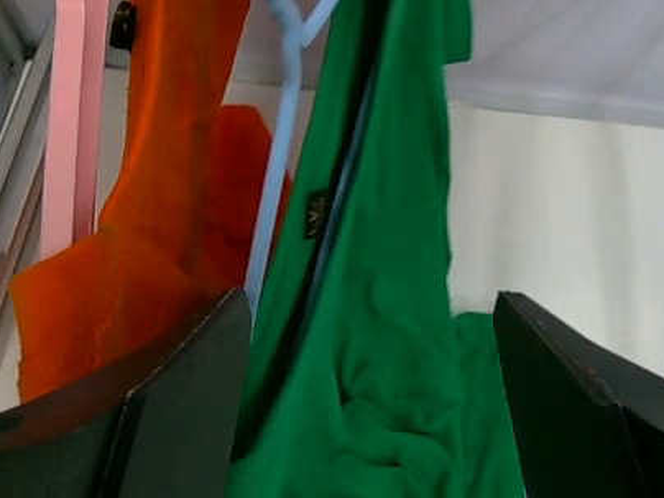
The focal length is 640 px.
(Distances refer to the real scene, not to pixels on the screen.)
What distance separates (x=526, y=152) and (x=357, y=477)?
366 mm

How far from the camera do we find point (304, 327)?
22.4cm

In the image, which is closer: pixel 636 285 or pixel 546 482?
pixel 546 482

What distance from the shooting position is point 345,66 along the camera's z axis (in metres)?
0.221

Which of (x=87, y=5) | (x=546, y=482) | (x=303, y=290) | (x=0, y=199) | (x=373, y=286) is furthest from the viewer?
(x=0, y=199)

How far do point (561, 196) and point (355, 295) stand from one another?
0.269 m

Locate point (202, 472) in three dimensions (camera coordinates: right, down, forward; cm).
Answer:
(-2.2, 3.8, 11.1)

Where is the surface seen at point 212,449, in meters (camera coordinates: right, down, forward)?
(-0.021, 0.035, 0.116)

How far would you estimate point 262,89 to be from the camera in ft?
2.175

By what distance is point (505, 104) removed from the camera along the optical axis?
26.16 inches

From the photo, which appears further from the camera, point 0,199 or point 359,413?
point 0,199

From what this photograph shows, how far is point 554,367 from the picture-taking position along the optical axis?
101mm

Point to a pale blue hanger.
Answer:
[275, 10]

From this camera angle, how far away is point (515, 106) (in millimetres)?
664

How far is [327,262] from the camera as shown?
0.767ft

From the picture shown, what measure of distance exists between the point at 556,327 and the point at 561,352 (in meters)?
0.015

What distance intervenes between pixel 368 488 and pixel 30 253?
13.31 inches

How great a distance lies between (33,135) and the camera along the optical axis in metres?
0.577

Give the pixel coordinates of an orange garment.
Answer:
(176, 156)
